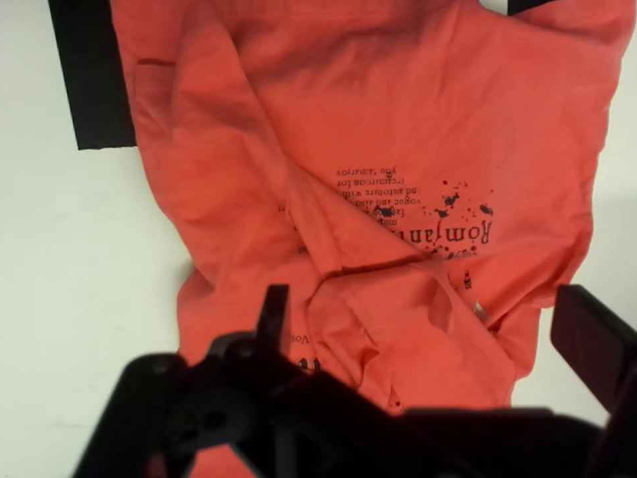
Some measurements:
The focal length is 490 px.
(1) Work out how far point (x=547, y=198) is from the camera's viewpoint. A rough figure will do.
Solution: Around 0.44 metres.
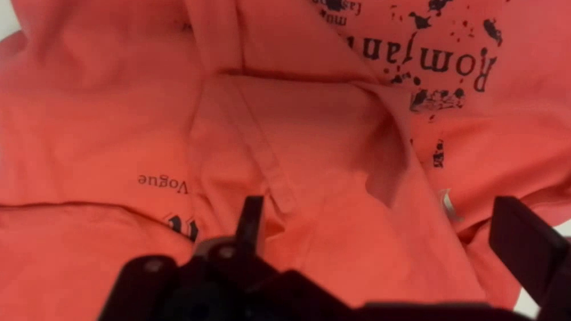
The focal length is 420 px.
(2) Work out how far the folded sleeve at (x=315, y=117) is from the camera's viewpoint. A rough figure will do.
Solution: Around 0.21 metres.
